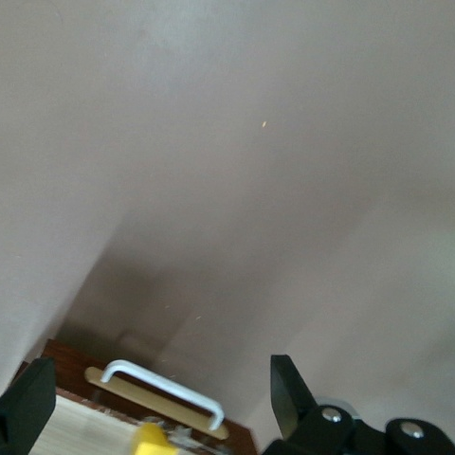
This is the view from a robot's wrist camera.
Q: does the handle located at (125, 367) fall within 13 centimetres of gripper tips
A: No
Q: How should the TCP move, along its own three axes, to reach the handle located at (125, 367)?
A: 6.3 centimetres to the left, 14.0 centimetres down and 26.8 centimetres forward
